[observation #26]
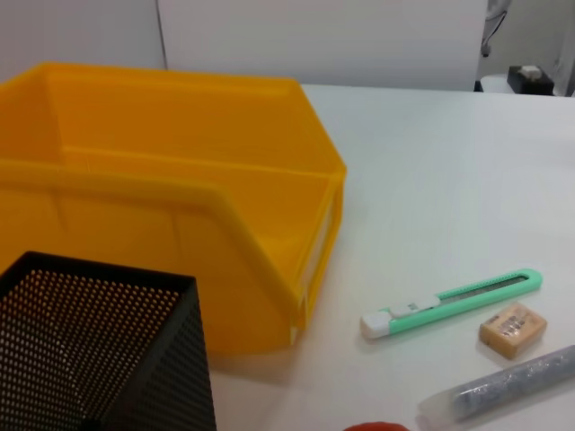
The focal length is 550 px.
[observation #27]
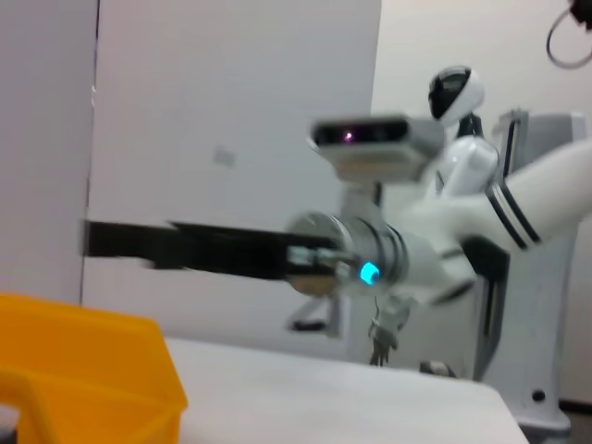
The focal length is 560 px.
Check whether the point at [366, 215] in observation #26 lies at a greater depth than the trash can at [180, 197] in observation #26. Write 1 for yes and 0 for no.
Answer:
1
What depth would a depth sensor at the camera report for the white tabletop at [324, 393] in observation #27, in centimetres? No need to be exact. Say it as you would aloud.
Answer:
Sixty-six centimetres
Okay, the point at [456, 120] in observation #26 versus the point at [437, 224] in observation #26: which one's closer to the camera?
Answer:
The point at [437, 224] in observation #26
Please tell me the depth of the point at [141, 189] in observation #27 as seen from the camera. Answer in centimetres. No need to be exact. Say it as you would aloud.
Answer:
Eighty-five centimetres
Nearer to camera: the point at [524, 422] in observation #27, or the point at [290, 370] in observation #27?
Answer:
The point at [290, 370] in observation #27
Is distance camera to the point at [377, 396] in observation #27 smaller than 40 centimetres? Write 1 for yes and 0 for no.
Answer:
0
